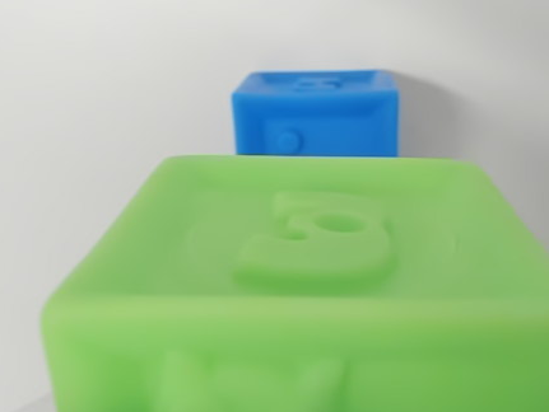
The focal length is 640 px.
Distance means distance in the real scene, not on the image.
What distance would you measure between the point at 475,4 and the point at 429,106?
0.138 feet

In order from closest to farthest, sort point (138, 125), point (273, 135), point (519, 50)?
point (273, 135), point (519, 50), point (138, 125)

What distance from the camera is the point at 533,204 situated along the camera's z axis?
26.1 cm

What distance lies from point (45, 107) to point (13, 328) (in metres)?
0.101

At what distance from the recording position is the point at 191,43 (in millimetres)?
254

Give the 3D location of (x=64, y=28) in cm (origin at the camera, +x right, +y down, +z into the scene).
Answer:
(-8.1, -6.9, 25.6)

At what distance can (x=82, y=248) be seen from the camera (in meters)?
0.284

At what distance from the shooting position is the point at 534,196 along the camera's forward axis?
0.854ft

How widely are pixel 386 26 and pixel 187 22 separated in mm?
77

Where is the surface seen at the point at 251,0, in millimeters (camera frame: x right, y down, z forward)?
(-9, -79, 247)

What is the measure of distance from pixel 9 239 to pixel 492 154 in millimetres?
205

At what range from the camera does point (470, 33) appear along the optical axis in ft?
0.797

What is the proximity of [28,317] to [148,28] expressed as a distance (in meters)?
0.138

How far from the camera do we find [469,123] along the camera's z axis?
0.832 ft

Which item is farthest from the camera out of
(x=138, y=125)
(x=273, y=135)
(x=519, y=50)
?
(x=138, y=125)

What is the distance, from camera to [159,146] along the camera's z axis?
0.877ft

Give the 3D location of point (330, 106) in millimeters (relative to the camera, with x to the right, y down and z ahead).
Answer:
(18, -32, 207)

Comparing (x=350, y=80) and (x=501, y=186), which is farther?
(x=501, y=186)

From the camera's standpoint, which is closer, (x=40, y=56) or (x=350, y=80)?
(x=350, y=80)

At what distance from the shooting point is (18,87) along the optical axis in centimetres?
26.4

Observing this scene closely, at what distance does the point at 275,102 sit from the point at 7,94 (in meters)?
0.121

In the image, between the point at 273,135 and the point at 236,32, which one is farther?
the point at 236,32

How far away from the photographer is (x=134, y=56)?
0.844 ft
